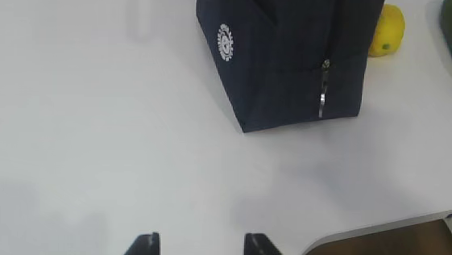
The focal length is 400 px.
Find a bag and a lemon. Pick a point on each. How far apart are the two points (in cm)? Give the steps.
Bag: pixel (291, 43), depth ~ 32.1 cm
Lemon: pixel (387, 31), depth ~ 45.2 cm
Difference in the image plane ~ 14.8 cm
Depth difference = 45.2 - 32.1 = 13.1 cm
Distance = sqrt(difference in the image plane**2 + depth difference**2) = sqrt(14.8**2 + 13.1**2) = 19.8 cm
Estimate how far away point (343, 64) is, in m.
0.351
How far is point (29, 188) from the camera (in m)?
0.392
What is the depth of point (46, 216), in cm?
37.6
